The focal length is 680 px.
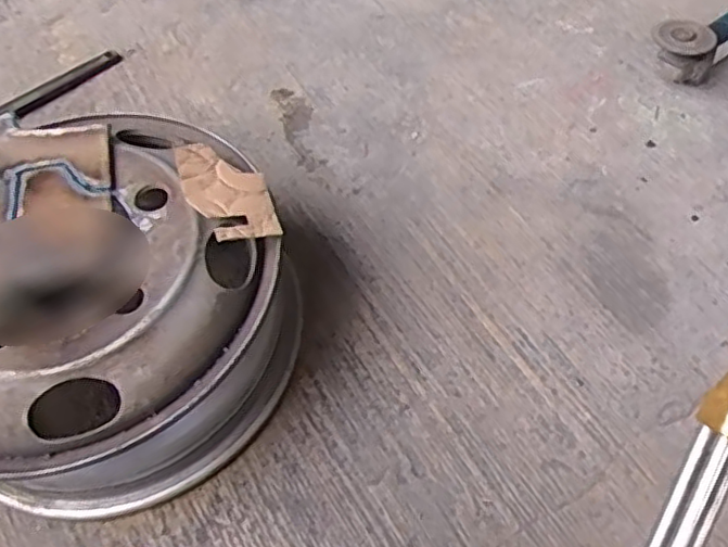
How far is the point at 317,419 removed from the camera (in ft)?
2.718

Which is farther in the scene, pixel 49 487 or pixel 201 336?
pixel 49 487

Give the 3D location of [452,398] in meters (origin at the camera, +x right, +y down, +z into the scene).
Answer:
(0.110, 0.150, 0.826)

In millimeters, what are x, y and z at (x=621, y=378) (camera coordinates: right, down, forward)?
(319, 128, 825)

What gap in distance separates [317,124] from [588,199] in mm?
443

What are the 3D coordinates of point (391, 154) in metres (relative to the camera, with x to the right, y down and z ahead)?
(0.045, -0.187, 1.059)

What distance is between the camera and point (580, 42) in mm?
1176

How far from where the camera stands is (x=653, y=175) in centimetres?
99.4

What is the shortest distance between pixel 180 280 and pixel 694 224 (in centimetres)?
70.3

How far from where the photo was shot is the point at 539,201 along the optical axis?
978mm

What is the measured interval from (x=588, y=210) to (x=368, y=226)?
0.321m

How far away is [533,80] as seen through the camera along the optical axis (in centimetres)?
112.8

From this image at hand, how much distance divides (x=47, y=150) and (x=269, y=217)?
259mm

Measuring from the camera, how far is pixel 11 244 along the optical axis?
75.2 cm

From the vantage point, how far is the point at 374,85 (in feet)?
3.765

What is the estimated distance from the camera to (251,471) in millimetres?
802

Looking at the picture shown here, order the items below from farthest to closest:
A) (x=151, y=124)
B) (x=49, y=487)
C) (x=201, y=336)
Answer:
1. (x=151, y=124)
2. (x=49, y=487)
3. (x=201, y=336)

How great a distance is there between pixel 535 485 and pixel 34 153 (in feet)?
2.200

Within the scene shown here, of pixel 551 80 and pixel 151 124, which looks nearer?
pixel 151 124

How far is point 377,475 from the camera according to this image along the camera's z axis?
786 mm

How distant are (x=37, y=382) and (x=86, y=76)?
71.9 centimetres

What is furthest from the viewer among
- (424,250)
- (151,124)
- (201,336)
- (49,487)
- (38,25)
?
(38,25)

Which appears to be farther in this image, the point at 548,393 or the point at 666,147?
the point at 666,147
